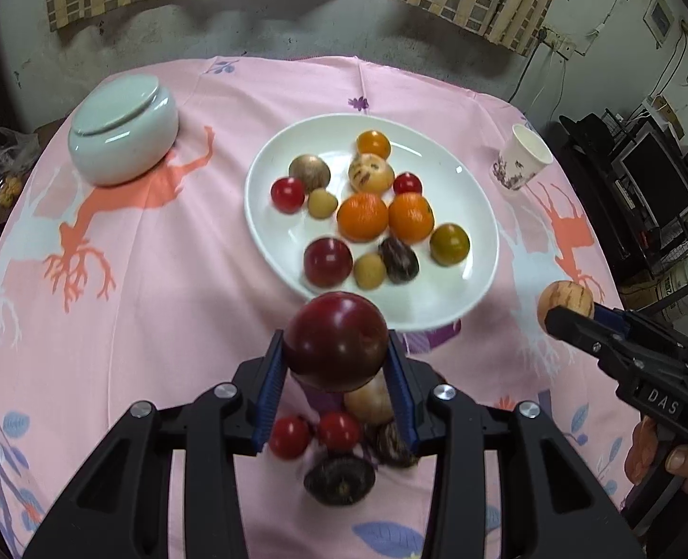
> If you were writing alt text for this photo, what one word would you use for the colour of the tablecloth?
Pink
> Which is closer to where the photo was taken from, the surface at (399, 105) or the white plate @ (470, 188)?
the white plate @ (470, 188)
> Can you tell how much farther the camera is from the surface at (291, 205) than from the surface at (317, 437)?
about 0.053m
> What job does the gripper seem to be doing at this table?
It seems to be moving pieces of produce between the tablecloth and the plate.
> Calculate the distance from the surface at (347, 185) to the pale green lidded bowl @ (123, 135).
about 0.239m
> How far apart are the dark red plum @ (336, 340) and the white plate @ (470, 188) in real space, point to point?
about 0.288m
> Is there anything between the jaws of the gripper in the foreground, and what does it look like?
Yes, a shiny, round, dark red item that looks like a plum or a tomato is between its jaws.
